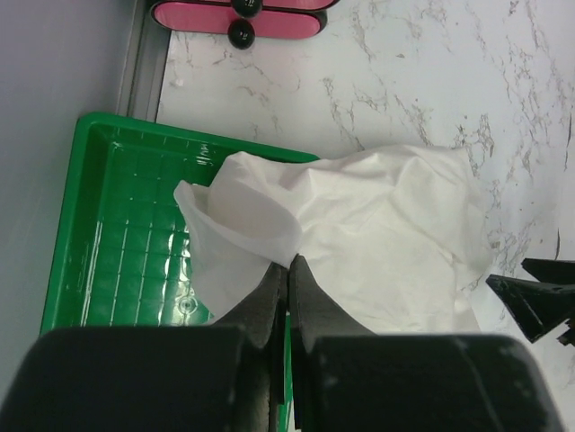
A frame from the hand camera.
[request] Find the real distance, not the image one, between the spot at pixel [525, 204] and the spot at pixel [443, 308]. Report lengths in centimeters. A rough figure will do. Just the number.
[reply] 20
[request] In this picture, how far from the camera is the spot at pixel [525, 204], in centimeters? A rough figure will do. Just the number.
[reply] 51
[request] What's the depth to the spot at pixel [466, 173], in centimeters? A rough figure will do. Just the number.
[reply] 43
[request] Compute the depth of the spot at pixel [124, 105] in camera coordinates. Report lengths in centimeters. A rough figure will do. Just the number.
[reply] 42
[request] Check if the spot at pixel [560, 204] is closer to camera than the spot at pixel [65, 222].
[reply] no
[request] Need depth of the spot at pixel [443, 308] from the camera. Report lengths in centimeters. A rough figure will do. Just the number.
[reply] 46
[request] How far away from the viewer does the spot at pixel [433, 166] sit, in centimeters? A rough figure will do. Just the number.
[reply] 40
